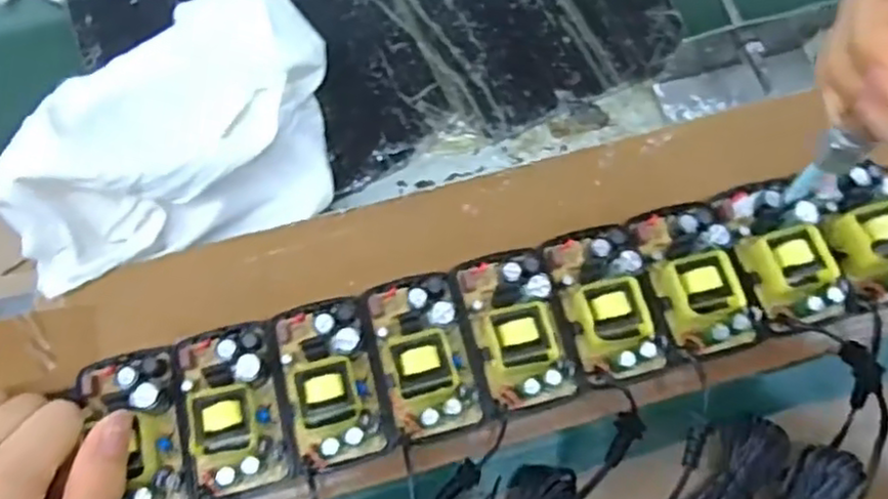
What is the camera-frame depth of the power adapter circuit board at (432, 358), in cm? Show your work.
Opposite edges: (406, 281), (444, 434)
True size parallel to the image plane: about 6.8 cm
Apparent size = sqrt((444 - 406)^2 + (434 - 281)^2) = 158 px
Focal length: about 700 px
Distance = focal length * true size / apparent size = 700 * 6.8 / 158 = 30.1 cm
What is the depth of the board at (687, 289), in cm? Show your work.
Opposite edges: (671, 210), (721, 352)
True size parallel to the image plane: about 6.8 cm
Apparent size = sqrt((721 - 671)^2 + (352 - 210)^2) = 151 px
Distance = focal length * true size / apparent size = 700 * 6.8 / 151 = 31.5 cm
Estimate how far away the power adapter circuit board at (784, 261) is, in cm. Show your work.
Opposite edges: (758, 190), (815, 322)
True size parallel to the image plane: about 6.5 cm
Apparent size = sqrt((815 - 758)^2 + (322 - 190)^2) = 144 px
Distance = focal length * true size / apparent size = 700 * 6.5 / 144 = 31.6 cm
